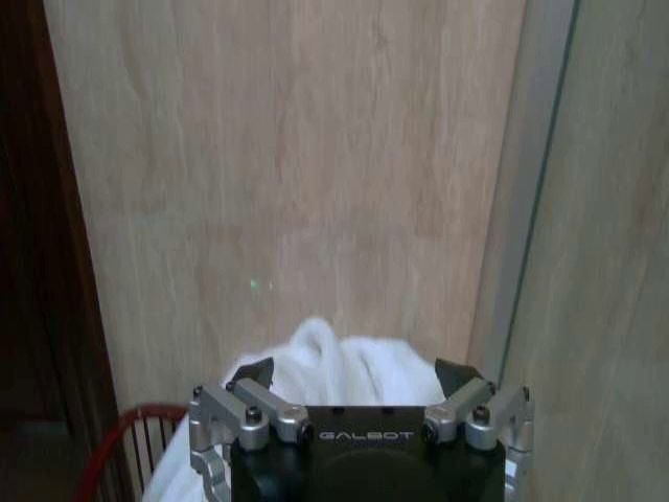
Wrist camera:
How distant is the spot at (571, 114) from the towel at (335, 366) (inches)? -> 11.3
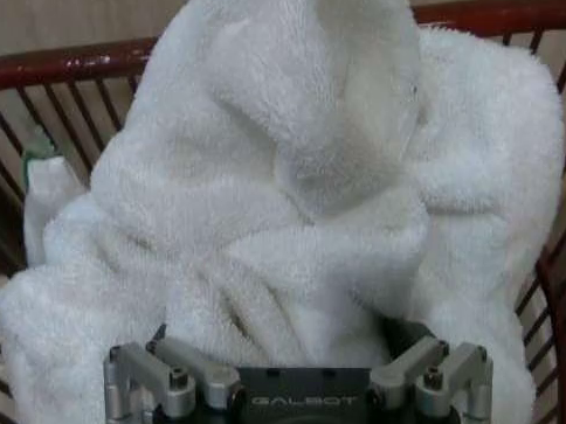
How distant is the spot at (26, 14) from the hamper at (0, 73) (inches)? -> 2.0
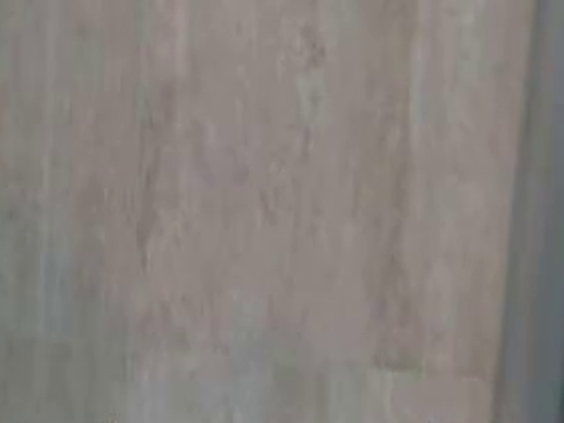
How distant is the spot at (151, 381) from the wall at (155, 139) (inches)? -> 4.9
